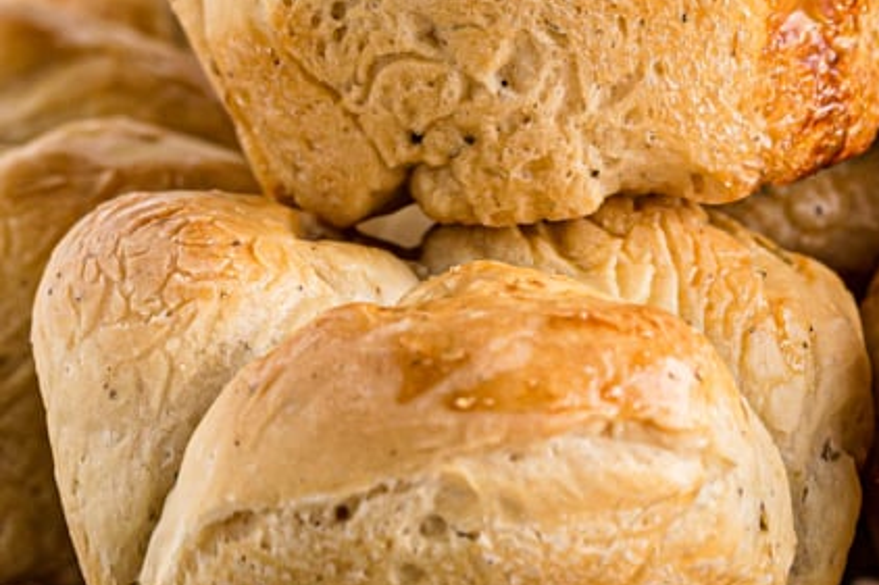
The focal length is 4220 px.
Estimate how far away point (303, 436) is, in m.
0.369
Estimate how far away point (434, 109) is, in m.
0.394
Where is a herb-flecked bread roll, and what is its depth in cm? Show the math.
Pixel: (463, 475)
Endpoints: (51, 400), (844, 544)
Span in pixels = sqrt((844 - 51)^2 + (544 - 400)^2) = 806 px
Real span: about 7.2 cm
Depth = focal length * real span / span in pixels = 4220 * 7.2 / 806 = 37.7 cm
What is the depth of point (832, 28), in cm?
40.6
